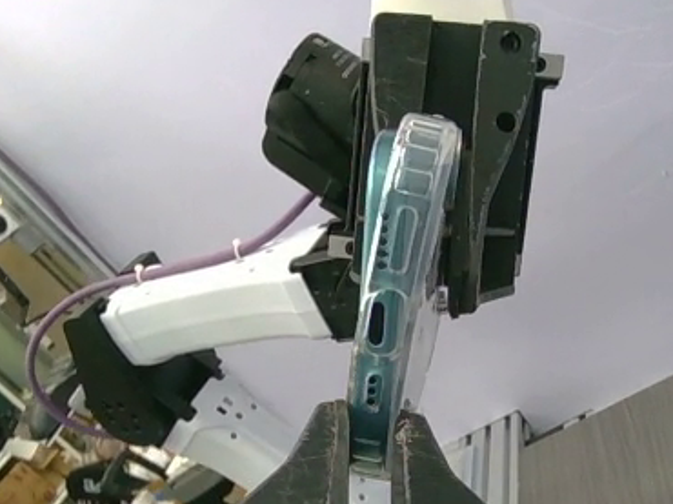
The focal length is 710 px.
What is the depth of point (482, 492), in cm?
80.7
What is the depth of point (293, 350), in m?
0.905
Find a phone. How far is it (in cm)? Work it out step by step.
Location: (411, 171)
Opposite edges: (375, 474), (420, 115)
Apparent span = √((420 − 375)² + (474 − 115)²) = 362 px
True span ≈ 6.7 cm
Distance = focal length × true span / apparent span = 710 × 6.7 / 362 = 13.1 cm
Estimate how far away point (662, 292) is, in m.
0.778
